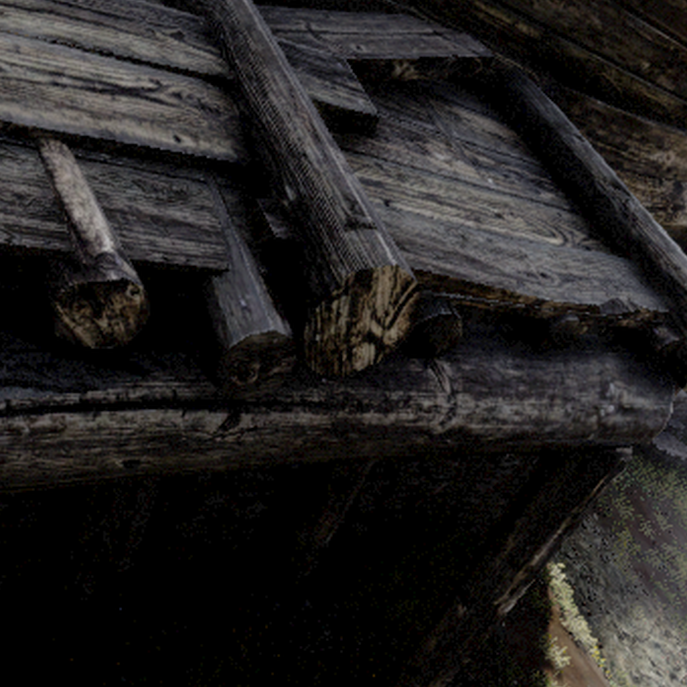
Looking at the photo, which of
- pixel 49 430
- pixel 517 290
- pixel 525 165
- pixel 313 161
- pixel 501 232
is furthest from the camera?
pixel 525 165

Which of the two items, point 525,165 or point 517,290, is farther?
point 525,165

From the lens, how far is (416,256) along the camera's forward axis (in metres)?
2.42

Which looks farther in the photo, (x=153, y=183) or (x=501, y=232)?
(x=501, y=232)

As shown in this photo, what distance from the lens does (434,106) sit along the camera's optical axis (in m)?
3.80

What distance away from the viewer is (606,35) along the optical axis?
188 inches

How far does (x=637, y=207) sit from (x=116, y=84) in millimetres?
2831

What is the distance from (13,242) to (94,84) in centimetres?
76

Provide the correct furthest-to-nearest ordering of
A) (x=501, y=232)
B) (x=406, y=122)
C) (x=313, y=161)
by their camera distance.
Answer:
(x=406, y=122)
(x=501, y=232)
(x=313, y=161)

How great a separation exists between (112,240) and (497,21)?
3.47 m

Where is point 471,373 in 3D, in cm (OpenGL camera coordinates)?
(51, -14, -264)

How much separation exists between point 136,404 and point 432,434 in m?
1.22

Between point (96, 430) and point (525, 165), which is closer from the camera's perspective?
point (96, 430)

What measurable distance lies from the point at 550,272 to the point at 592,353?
0.51m

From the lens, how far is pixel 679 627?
12.9 metres

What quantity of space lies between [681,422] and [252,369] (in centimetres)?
2002

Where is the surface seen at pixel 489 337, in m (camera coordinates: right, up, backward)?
(0.63, 0.01, -2.87)

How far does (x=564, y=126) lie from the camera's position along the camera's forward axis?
4154 mm

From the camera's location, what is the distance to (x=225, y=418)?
2.00 metres

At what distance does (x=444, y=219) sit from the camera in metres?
2.88

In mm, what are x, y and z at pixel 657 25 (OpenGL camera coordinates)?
(2168, 2159, -4877)

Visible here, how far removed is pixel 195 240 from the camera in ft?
6.46

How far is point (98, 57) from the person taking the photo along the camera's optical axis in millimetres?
2224
